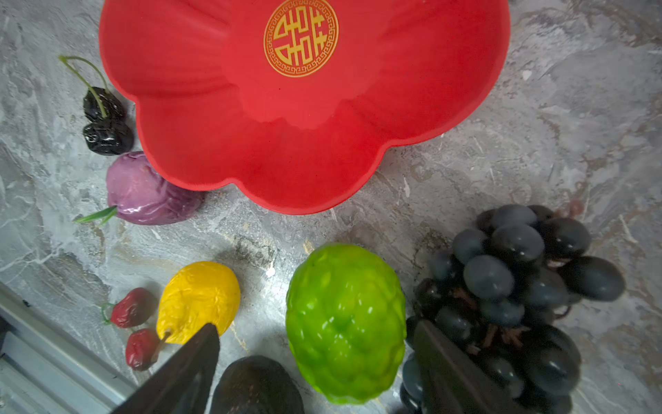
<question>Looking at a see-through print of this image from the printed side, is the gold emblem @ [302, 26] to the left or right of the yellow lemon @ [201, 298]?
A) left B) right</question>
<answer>B</answer>
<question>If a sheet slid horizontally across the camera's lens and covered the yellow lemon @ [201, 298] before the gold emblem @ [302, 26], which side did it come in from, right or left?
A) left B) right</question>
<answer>A</answer>
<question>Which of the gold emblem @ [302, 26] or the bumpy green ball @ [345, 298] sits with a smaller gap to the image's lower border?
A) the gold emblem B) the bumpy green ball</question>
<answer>B</answer>
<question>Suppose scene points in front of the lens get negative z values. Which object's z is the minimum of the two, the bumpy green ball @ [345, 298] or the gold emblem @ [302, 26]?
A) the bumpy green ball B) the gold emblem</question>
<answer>B</answer>
